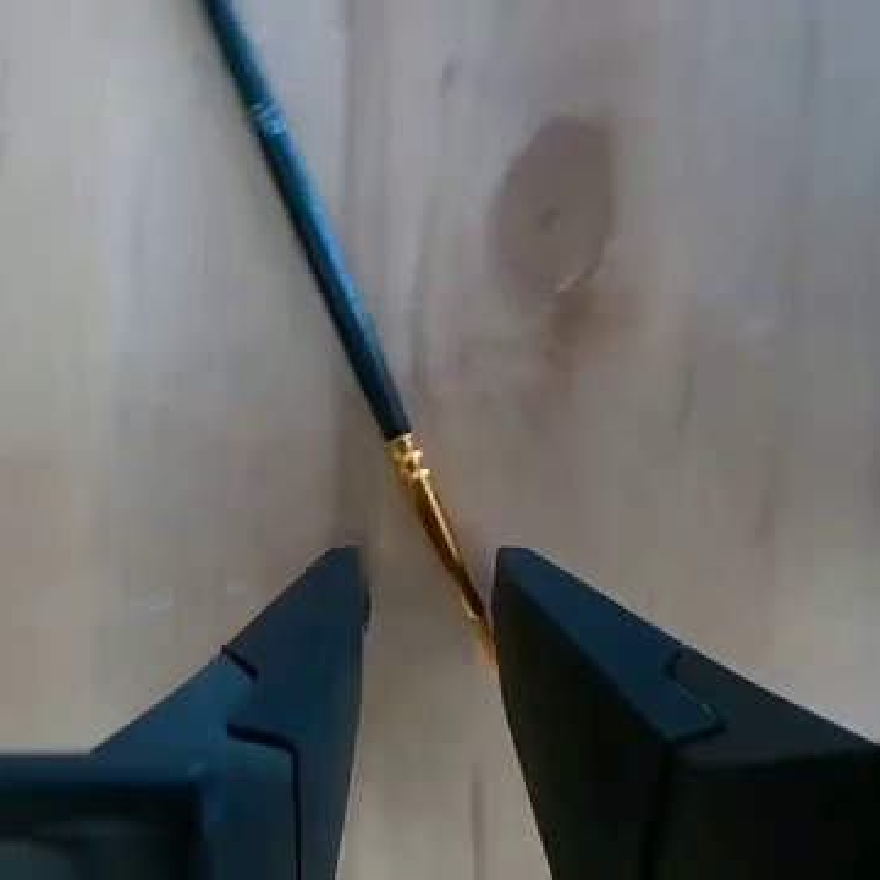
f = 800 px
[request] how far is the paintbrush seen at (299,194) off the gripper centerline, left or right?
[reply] 1.8 cm to the left or so.
